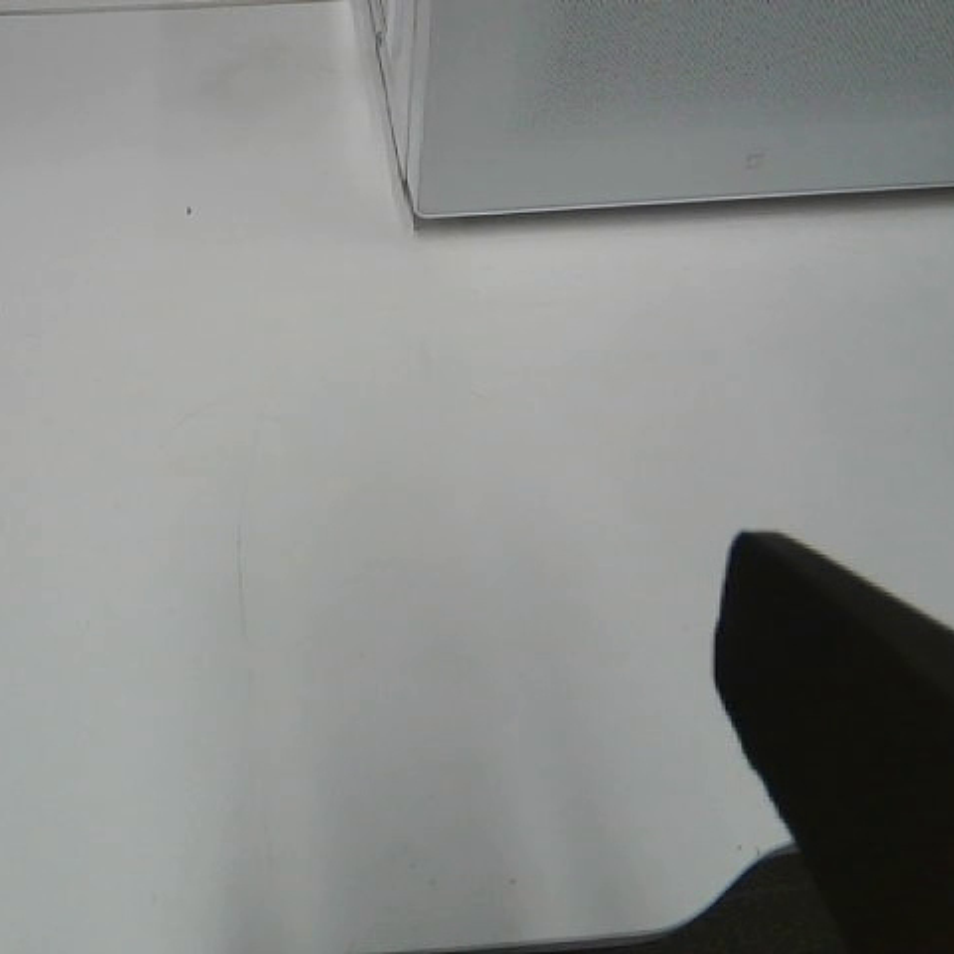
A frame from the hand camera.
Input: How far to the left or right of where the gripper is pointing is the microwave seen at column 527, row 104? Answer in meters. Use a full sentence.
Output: Lining my fingers up with the microwave seen at column 527, row 104 takes a sideways move of 0.096 m to the right.
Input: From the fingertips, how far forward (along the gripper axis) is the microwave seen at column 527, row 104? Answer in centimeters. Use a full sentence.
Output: The forward offset of the microwave seen at column 527, row 104 from the gripper's fingertips along the approach axis is 39.6 cm.
